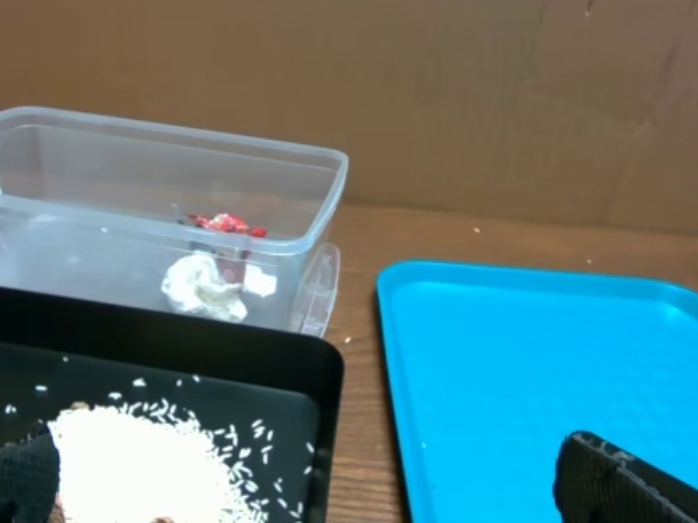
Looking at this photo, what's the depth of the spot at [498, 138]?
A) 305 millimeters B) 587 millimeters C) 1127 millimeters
B
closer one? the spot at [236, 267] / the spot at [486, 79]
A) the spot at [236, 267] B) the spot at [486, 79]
A
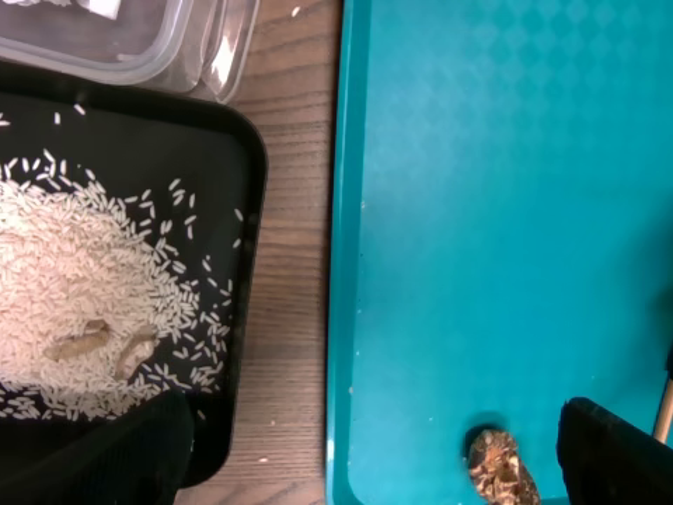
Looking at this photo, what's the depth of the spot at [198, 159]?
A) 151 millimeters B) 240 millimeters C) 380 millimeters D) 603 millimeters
B
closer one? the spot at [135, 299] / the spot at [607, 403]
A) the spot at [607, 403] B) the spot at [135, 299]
B
